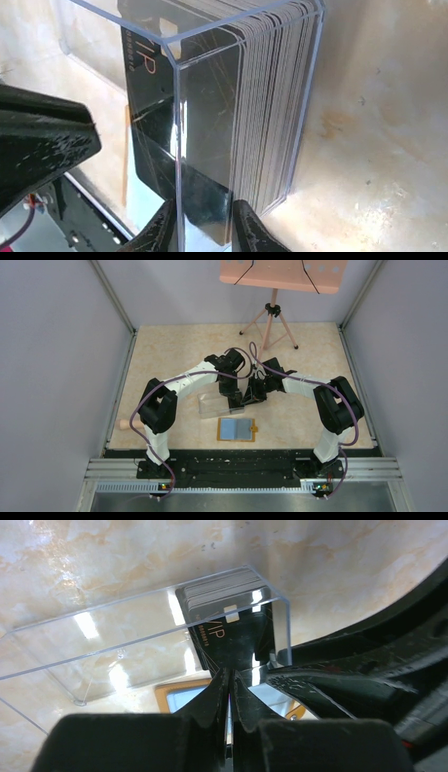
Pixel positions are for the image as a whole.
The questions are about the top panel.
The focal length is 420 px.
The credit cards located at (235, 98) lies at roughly 12 cm from the camera.
